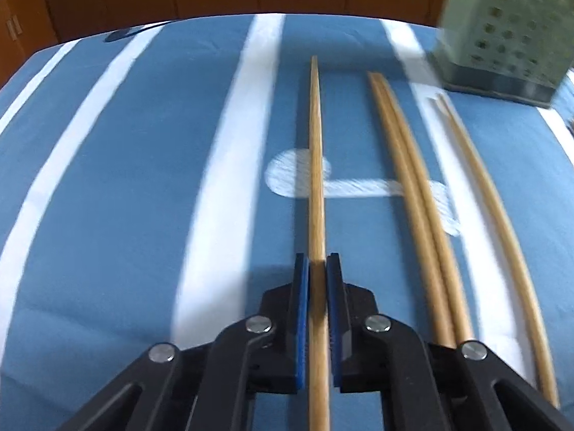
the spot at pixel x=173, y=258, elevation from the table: 0.0cm
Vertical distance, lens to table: 12.6cm
